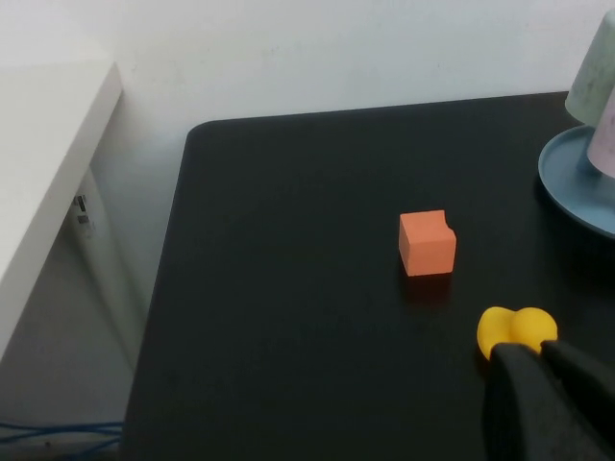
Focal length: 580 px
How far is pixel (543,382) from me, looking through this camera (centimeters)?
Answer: 9.6 cm from the camera.
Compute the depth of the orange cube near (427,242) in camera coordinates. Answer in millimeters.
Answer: Somewhere near 468 mm.
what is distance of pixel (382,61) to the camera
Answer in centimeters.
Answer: 69.4 cm, roughly.
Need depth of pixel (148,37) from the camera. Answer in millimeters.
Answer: It's 676 mm away.
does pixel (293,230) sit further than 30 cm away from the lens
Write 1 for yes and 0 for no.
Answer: 1
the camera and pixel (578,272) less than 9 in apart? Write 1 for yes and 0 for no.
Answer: 0
